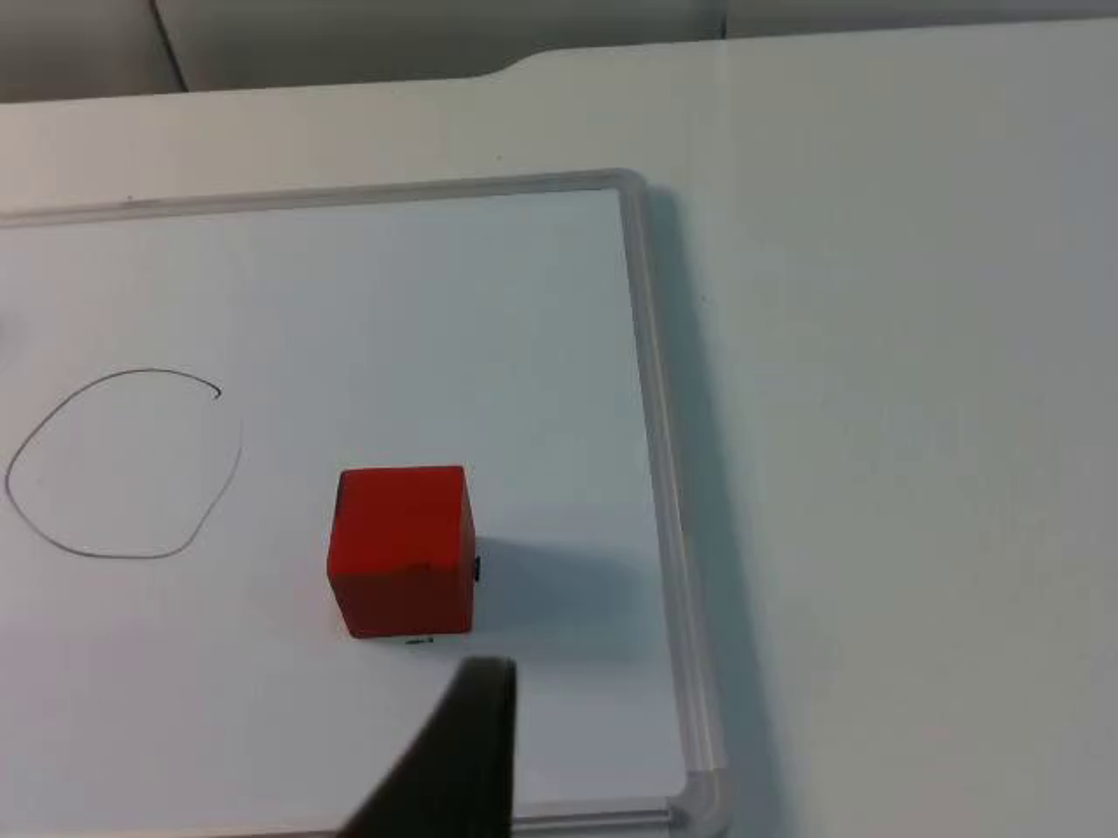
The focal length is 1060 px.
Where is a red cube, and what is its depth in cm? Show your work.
Pixel: (402, 540)
Opposite edges: (400, 468), (400, 634)
Apparent size = 634 − 468 = 166 px
Physical size ≈ 6.7 cm
Depth = focal length × physical size / apparent size = 1060 × 6.7 / 166 = 42.8 cm
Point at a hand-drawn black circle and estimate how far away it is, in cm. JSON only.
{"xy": [142, 370], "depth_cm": 53.9}
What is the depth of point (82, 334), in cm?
56.1
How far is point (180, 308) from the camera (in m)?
0.57
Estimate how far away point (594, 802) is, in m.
0.38
